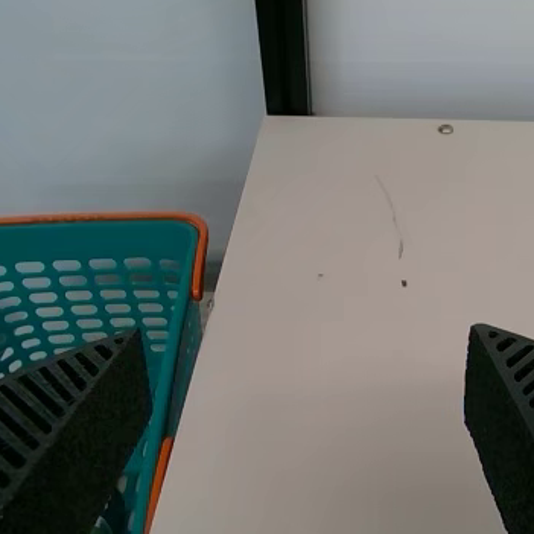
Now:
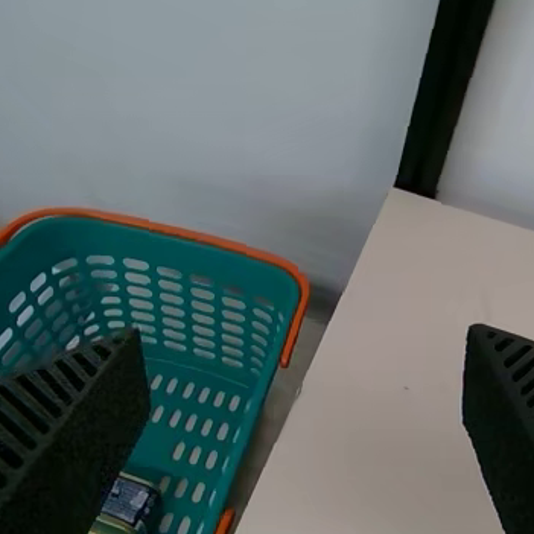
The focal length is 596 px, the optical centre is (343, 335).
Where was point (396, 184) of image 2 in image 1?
[268, 113]
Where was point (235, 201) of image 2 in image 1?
[124, 195]
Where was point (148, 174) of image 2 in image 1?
[28, 193]
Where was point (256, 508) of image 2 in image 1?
[192, 417]
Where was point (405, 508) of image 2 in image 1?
[350, 377]
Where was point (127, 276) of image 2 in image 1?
[24, 283]
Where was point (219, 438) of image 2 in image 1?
hidden
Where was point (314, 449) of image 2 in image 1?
[241, 350]
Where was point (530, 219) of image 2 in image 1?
[411, 118]
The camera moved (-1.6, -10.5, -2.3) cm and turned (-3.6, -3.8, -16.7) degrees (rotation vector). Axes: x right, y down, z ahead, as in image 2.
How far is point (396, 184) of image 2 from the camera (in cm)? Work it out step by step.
In image 1: (268, 113)
Lens distortion: small
With the camera's turn undone = (268, 113) rotated by (3.6, 3.8, 16.7) degrees = (380, 64)
Parallax in y = 64 - 184 = -120 px
Pixels from centre = 64 - 335 = -271 px
Depth = (focal length * move down - pixels from centre * move ahead) / parallax = (596 * (-10.5) - (-271) * (-2.3)) / (-120) = (-6258 - 623.3) / (-120) = -6881.3 / (-120) = 57.3 cm
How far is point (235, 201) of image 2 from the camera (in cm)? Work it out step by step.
In image 1: (124, 195)
Lens distortion: small
With the camera's turn undone = (124, 195) rotated by (3.6, 3.8, 16.7) degrees = (218, 107)
Parallax in y = 107 - 201 = -94 px
Pixels from centre = 107 - 335 = -228 px
Depth = (focal length * move down - pixels from centre * move ahead) / parallax = (596 * (-10.5) - (-228) * (-2.3)) / (-94) = (-6258 - 524.4) / (-94) = -6782.4 / (-94) = 72.2 cm
